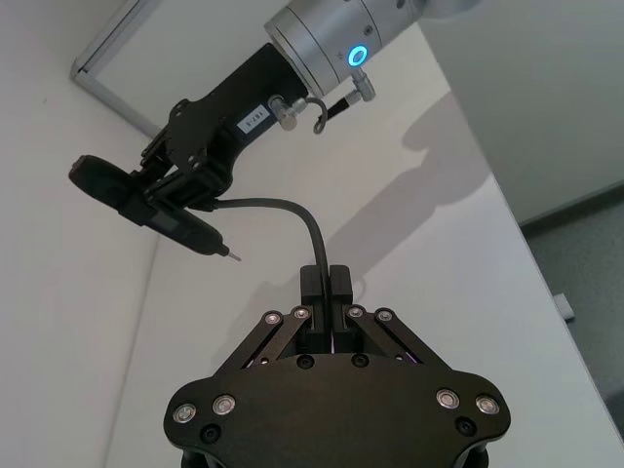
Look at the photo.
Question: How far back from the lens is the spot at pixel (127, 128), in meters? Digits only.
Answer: 0.858

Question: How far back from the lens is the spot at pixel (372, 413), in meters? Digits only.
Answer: 0.104

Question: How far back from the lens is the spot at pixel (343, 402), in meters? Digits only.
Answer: 0.107

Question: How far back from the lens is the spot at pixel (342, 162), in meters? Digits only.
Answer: 0.501

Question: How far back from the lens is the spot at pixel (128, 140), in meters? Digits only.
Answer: 0.842

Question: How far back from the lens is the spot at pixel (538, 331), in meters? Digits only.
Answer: 0.258

